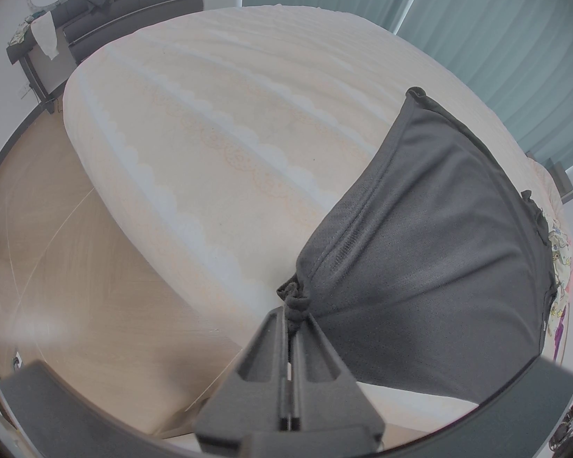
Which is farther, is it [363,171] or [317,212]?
[363,171]

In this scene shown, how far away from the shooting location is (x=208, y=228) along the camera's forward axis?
4.04 inches

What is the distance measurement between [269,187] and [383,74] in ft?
1.109

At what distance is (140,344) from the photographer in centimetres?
37.9

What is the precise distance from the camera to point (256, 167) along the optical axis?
12.0 cm

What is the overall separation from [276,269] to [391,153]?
143 millimetres

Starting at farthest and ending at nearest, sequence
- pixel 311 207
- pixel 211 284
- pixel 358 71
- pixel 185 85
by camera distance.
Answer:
pixel 358 71
pixel 185 85
pixel 311 207
pixel 211 284

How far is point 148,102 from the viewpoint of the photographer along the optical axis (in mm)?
125

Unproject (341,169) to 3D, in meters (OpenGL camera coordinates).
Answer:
(0.043, 0.046, -0.133)

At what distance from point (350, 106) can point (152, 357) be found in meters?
0.702

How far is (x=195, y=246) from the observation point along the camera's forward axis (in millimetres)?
100

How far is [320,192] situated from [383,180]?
5.3 cm

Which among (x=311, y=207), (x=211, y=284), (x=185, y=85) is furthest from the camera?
(x=185, y=85)

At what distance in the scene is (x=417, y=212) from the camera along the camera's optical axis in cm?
12.2

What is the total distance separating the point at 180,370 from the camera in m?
0.384

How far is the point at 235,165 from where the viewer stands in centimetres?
11.8

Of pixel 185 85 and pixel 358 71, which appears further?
pixel 358 71

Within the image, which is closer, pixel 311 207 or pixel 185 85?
pixel 311 207

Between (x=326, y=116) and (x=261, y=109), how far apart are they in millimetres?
63

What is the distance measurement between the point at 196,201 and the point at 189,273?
0.144 ft

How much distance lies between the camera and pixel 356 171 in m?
0.135

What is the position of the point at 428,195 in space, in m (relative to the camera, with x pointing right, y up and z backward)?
(0.122, 0.027, -0.129)

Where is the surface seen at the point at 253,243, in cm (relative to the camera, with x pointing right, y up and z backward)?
(-1.9, -0.8, -10.4)
